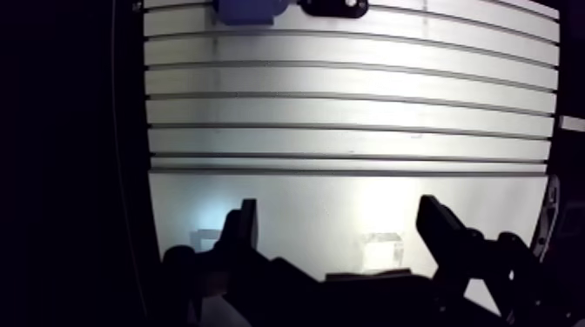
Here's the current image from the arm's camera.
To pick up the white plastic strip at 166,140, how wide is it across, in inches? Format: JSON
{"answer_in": 1.5}
